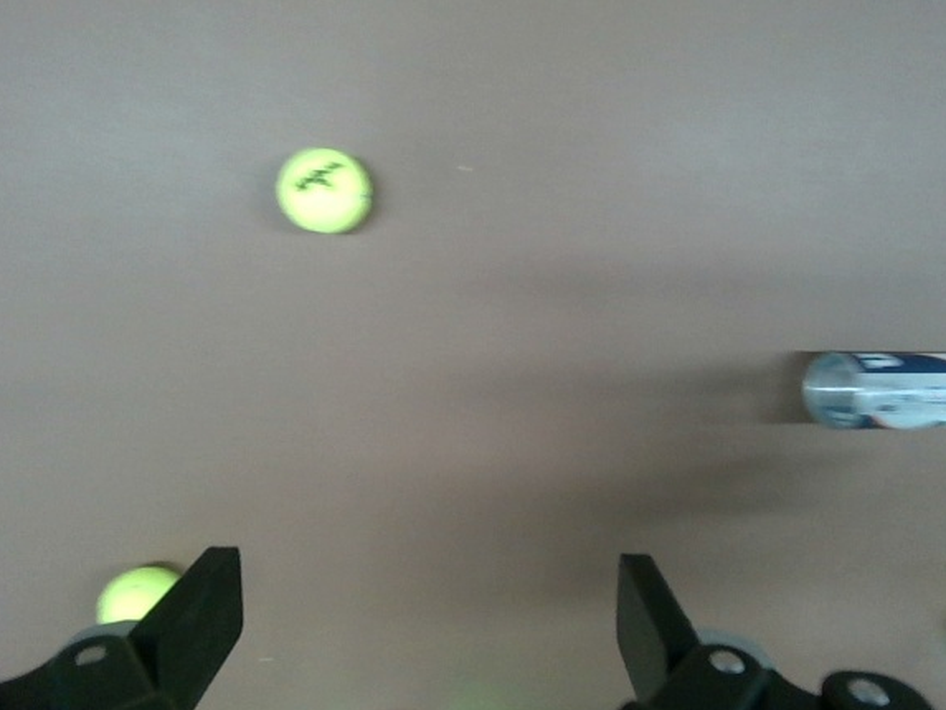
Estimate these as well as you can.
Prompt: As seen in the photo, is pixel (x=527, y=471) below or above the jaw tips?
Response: Above

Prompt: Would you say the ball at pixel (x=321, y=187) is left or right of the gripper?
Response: Left

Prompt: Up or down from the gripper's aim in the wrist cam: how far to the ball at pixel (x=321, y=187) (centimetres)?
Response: Up: 15.7 cm

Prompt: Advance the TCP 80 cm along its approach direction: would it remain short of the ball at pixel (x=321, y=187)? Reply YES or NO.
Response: NO

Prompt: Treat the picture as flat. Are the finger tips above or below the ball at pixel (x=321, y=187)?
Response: Below

